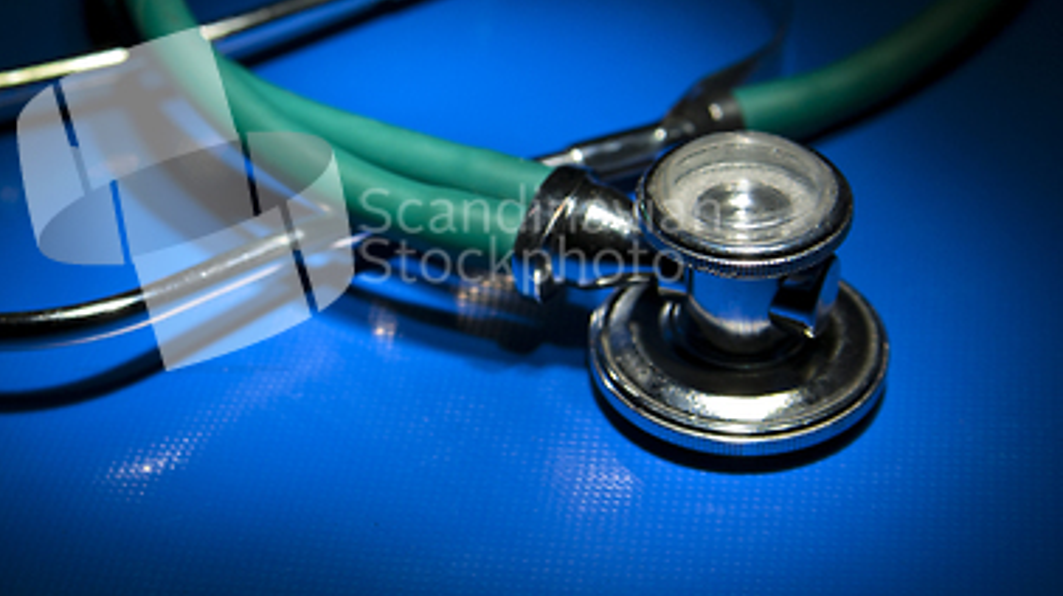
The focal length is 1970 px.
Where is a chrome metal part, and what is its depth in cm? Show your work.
Position in the image: (741, 389)
Edge pixels: (591, 369), (881, 386)
Apparent size = √((881 - 591)² + (386 - 369)²) = 290 px
Real size ≈ 4.4 cm
Depth = focal length × real size / apparent size = 1970 × 4.4 / 290 = 29.9 cm
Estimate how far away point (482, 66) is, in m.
0.381
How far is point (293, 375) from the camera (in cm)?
31.9
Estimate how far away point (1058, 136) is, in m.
0.350
